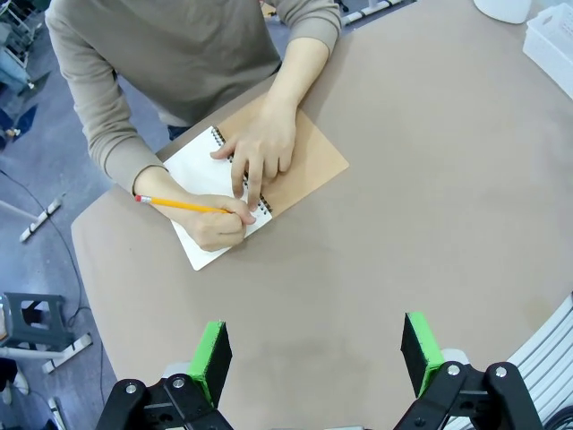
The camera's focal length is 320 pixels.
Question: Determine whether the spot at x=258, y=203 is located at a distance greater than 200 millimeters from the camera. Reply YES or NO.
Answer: YES.

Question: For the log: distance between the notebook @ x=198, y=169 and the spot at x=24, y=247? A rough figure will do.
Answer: Around 2148 millimeters.

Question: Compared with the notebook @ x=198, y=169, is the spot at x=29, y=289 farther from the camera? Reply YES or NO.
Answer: YES.

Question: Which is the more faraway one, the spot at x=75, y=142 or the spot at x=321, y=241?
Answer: The spot at x=75, y=142.

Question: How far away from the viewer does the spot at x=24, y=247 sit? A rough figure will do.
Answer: Around 1769 millimeters.

